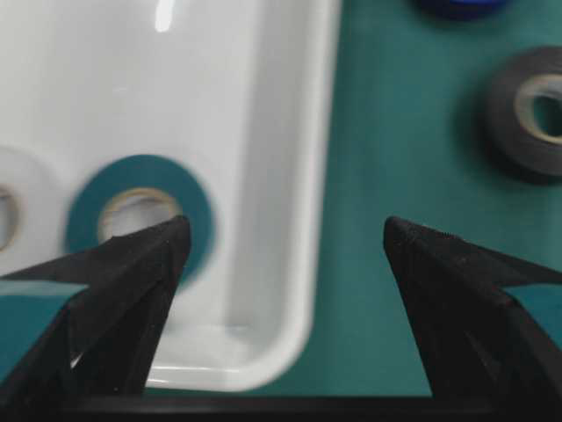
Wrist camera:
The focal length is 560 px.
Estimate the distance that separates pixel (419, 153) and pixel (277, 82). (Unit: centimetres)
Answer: Pixel (419, 153) and pixel (277, 82) are 8.5 cm apart.
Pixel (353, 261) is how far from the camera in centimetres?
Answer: Seen from the camera, pixel (353, 261) lies at a depth of 28.0 cm.
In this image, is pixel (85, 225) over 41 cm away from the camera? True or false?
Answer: False.
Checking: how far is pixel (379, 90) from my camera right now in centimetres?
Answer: The camera is separated from pixel (379, 90) by 30.2 cm.
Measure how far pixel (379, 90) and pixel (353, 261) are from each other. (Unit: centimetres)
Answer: The vector from pixel (379, 90) to pixel (353, 261) has a length of 9.5 cm.
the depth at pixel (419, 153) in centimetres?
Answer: The camera's distance to pixel (419, 153) comes out to 29.3 cm.
